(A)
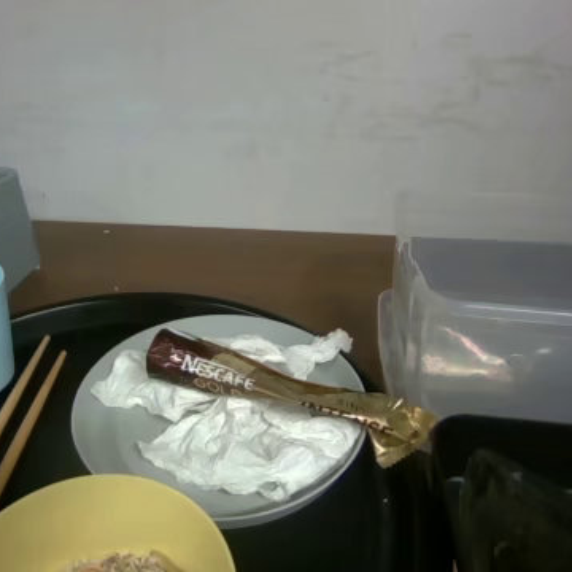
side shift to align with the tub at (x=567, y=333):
Right by 18 cm
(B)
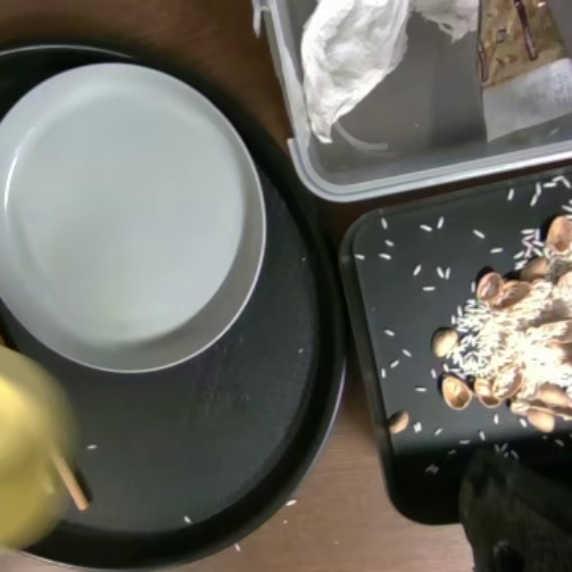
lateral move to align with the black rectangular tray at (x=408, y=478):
Right by 12 cm
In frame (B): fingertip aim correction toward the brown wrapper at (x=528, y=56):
Right by 13 cm, up by 7 cm
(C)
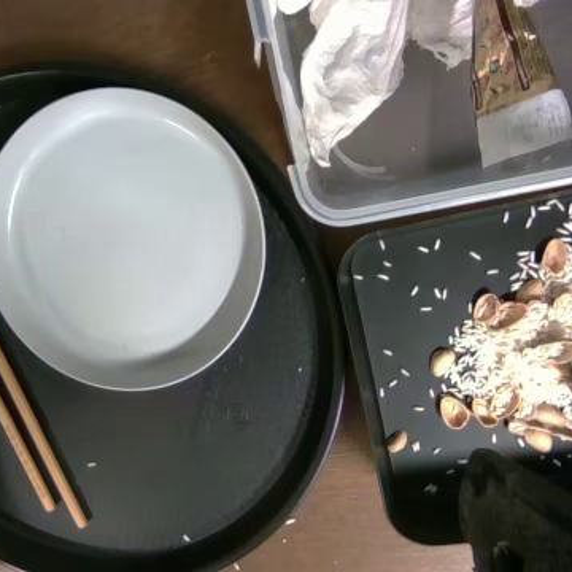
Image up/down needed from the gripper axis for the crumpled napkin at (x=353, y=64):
Up
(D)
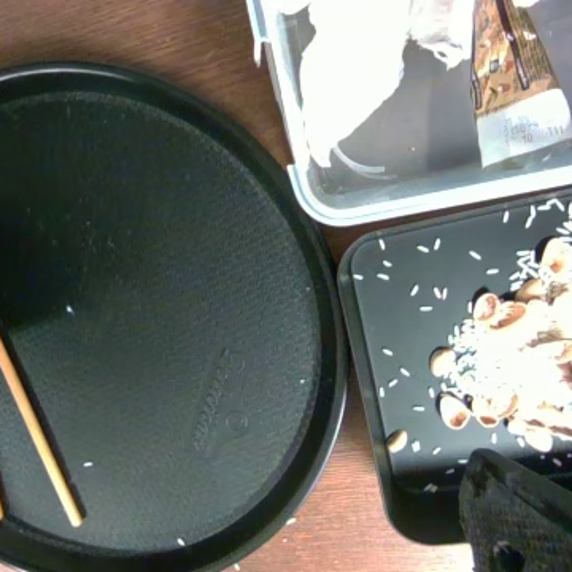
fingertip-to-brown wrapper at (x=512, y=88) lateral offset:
Right by 13 cm
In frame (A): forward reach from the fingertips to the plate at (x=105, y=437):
18 cm
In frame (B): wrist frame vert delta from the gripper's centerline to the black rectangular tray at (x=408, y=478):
Down by 18 cm
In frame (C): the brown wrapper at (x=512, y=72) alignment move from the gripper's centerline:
Right by 13 cm, up by 6 cm
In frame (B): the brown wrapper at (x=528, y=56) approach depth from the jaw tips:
16 cm
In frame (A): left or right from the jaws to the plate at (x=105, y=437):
Left
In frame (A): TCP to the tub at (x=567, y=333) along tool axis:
16 cm
